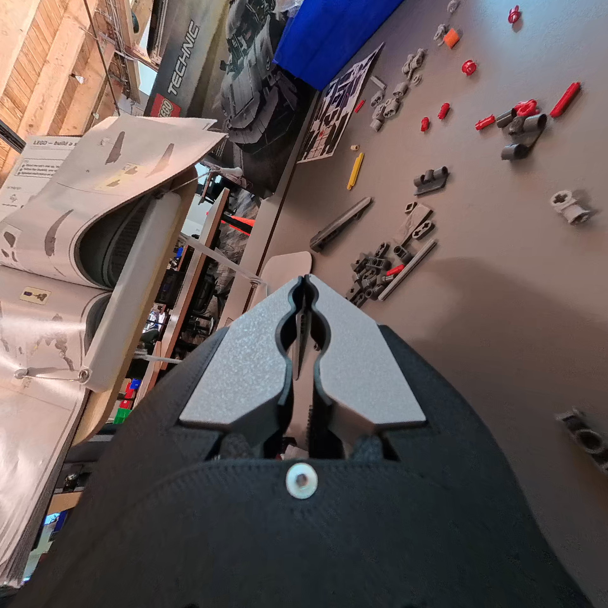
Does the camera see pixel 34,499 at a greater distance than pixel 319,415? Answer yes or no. Yes.
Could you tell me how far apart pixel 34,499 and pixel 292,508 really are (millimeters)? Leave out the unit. 314
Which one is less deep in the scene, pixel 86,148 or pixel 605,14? pixel 605,14
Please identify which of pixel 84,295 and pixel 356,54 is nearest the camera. pixel 84,295
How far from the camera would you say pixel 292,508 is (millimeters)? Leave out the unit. 45
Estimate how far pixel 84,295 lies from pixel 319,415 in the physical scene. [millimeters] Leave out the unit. 276
